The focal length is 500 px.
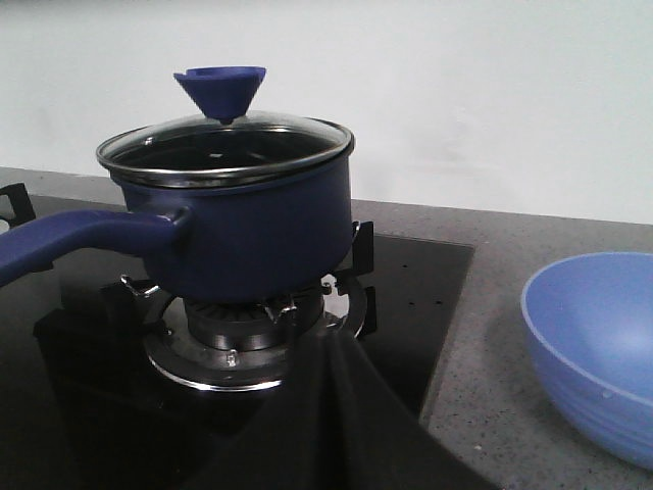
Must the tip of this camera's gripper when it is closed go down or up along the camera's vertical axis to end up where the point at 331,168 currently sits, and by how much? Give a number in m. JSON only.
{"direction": "up", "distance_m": 0.073}

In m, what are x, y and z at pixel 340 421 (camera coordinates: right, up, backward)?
(0.002, -0.033, -0.088)

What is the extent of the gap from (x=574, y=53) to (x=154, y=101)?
1.734 ft

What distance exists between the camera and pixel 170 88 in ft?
2.24

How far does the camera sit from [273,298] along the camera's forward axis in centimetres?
32.7

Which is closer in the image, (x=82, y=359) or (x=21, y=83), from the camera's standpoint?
(x=82, y=359)

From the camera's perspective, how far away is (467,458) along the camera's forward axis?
0.28m

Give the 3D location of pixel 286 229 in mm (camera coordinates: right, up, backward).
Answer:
(-27, 3, -306)

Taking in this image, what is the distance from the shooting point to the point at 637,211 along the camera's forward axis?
0.53 meters

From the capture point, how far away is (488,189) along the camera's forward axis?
0.58 m

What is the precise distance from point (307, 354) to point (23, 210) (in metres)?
0.62

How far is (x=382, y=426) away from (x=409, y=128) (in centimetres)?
53.9

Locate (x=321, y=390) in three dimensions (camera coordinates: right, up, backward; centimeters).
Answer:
(-0.2, -2.7, -8.8)

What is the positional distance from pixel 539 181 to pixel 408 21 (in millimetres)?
225

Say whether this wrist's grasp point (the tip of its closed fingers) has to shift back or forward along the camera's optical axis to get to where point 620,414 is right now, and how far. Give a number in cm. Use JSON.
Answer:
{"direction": "forward", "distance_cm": 10.7}

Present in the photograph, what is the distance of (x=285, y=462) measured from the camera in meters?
0.07

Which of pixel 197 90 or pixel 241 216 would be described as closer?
pixel 241 216

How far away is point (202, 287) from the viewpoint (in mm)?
316

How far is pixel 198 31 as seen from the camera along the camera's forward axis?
2.074 feet

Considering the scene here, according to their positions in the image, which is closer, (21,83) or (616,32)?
(616,32)

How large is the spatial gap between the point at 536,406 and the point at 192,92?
29.5 cm

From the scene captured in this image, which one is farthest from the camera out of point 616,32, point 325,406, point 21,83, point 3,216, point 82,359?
point 21,83

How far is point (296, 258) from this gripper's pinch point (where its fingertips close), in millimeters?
202

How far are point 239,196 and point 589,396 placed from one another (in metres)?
0.21

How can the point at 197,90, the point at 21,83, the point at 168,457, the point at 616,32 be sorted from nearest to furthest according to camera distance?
the point at 168,457 → the point at 197,90 → the point at 616,32 → the point at 21,83

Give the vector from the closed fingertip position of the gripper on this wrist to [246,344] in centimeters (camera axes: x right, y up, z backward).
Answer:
(-6.0, -4.6, -23.8)

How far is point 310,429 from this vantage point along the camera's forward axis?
0.07m
